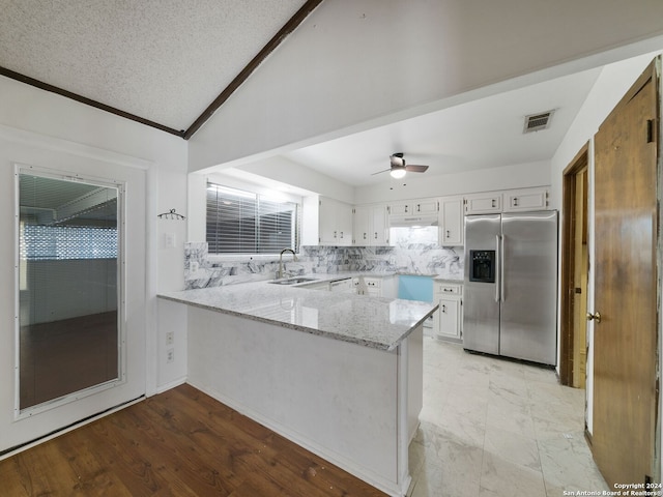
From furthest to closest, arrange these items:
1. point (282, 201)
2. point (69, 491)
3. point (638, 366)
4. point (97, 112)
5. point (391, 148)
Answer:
point (282, 201) → point (391, 148) → point (97, 112) → point (69, 491) → point (638, 366)

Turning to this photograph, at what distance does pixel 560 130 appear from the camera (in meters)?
2.62

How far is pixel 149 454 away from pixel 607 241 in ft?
10.1

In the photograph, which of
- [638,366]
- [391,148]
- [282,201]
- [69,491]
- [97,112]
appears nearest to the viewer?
[638,366]

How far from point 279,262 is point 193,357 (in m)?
1.63

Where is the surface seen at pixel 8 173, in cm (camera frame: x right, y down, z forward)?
(-207, -48, 169)

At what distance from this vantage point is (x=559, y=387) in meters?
2.58

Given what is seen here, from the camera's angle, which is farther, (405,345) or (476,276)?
(476,276)

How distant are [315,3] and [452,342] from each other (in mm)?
4074

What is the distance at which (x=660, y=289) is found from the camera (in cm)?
105

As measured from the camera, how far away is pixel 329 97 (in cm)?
175

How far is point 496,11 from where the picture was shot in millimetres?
1210

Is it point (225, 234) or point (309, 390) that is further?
point (225, 234)

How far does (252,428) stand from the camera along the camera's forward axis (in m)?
1.98

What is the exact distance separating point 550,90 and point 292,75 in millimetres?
1905

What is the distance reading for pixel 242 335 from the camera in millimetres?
2146

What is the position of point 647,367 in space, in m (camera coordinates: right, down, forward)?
(1.33, 0.50, 1.11)

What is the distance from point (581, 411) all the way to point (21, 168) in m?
4.56

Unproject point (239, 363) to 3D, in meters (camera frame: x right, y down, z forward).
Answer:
(-0.76, 0.95, 2.18)

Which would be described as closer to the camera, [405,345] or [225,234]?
[405,345]

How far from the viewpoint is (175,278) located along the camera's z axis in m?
2.56

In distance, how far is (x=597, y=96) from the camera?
1.83 meters

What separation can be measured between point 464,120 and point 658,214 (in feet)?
5.65
